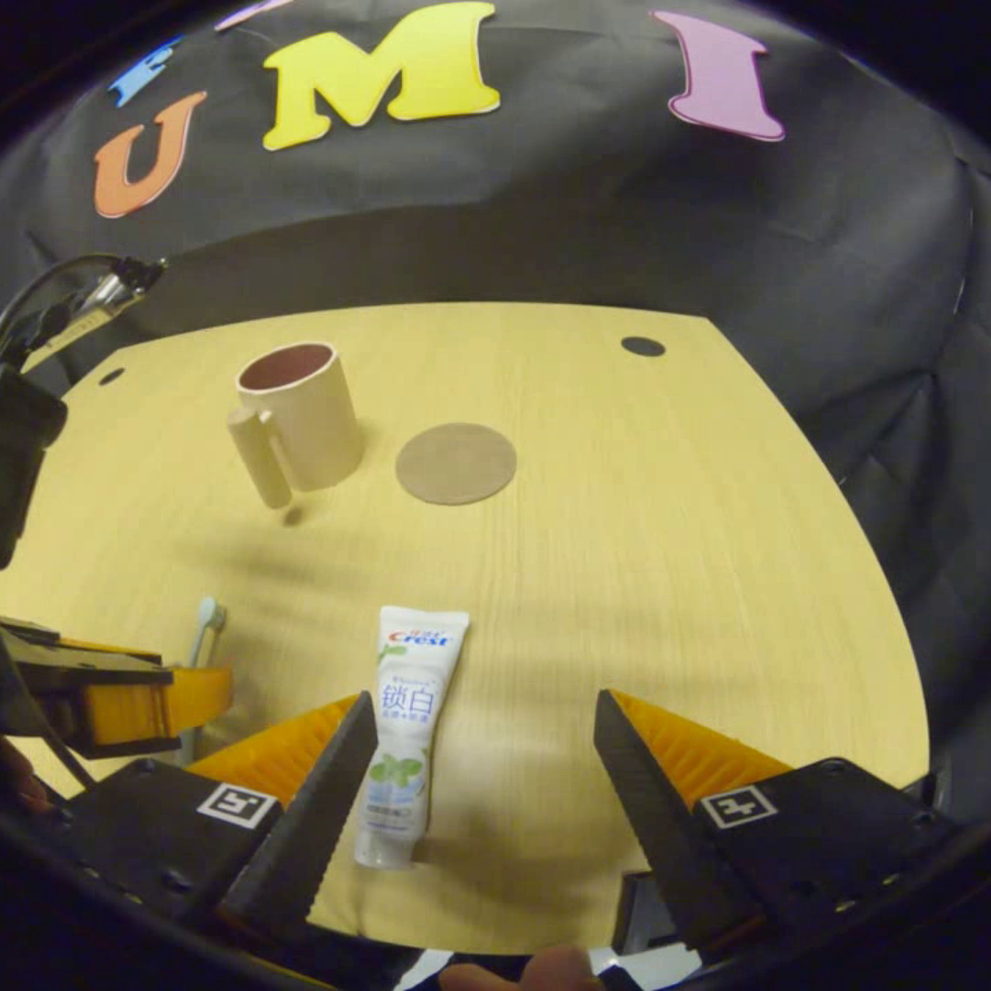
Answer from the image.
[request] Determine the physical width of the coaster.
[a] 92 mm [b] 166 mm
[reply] a
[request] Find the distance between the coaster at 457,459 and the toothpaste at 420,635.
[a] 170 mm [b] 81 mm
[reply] a
